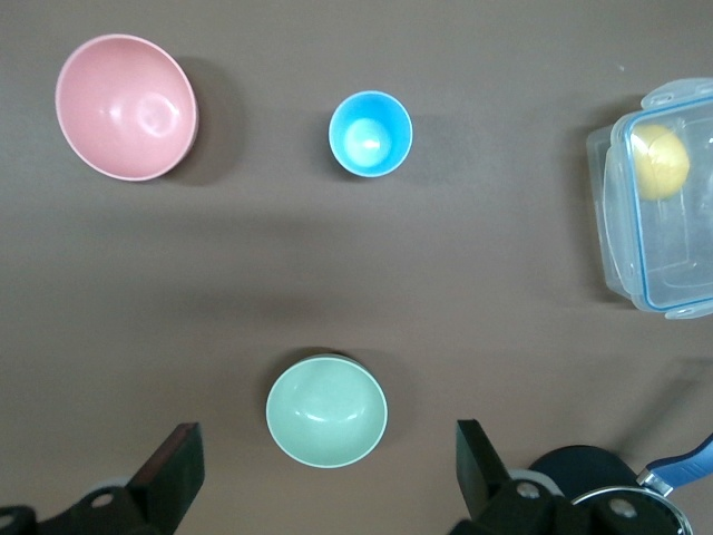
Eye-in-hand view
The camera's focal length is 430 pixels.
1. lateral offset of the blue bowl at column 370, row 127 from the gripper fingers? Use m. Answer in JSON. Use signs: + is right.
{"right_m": 0.026}
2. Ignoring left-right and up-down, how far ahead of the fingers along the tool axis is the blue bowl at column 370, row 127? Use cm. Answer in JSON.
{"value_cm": 32.3}
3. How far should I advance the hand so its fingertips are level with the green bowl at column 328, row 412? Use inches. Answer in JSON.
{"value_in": 13.6}
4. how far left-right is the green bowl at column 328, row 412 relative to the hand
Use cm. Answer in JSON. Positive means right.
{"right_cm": -2.4}
